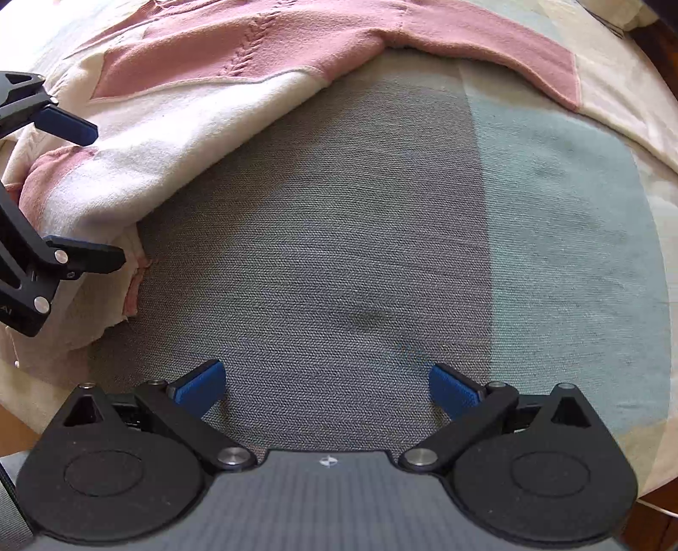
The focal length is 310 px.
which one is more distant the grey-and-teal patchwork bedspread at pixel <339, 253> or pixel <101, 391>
The grey-and-teal patchwork bedspread at pixel <339, 253>.

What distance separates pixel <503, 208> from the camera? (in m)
0.169m.

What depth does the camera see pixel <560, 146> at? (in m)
0.177m.

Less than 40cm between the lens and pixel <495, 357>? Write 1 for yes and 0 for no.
1

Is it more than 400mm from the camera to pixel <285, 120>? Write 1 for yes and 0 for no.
0

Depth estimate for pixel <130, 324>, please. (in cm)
16.4cm.

